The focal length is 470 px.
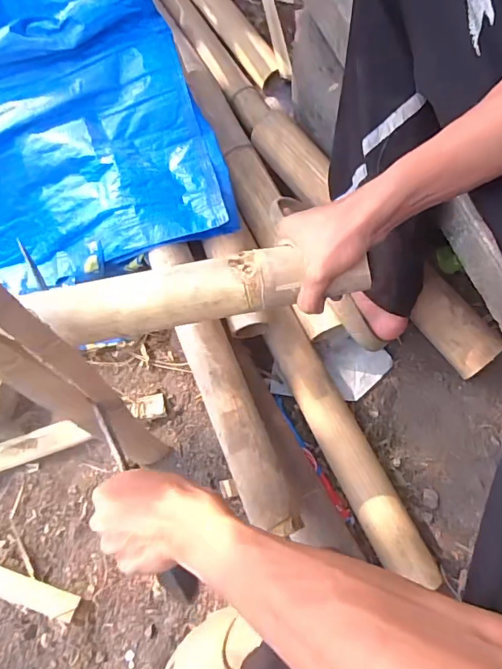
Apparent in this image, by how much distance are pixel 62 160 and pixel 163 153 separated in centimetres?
14.0

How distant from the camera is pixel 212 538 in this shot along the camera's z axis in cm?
34.4

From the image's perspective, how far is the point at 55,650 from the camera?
0.653 meters

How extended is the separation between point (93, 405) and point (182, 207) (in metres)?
0.325

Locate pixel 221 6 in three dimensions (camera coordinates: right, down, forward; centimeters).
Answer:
(-5.7, -69.3, 96.2)

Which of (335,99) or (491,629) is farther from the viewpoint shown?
(335,99)

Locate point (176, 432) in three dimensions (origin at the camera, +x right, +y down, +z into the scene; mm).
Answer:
(-106, 145, 740)

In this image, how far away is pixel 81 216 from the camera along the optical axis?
70.7 cm

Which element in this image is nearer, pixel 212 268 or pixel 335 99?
pixel 212 268

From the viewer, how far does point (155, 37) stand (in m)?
0.659

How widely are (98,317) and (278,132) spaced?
475 millimetres

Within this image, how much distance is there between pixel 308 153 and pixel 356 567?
24.56 inches

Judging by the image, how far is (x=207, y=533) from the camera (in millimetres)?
350

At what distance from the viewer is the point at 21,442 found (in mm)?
735

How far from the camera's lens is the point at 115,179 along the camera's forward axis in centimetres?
65.9

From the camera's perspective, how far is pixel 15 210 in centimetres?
76.7

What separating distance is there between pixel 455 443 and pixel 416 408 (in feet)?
0.253

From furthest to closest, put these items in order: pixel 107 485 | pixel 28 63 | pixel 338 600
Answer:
pixel 28 63 > pixel 107 485 > pixel 338 600

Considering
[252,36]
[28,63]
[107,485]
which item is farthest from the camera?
[252,36]

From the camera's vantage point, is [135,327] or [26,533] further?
[26,533]

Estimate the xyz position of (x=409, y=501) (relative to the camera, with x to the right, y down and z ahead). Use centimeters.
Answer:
(23.2, 23.5, 66.9)

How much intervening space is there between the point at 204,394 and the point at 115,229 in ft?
0.879

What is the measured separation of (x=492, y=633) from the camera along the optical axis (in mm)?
211
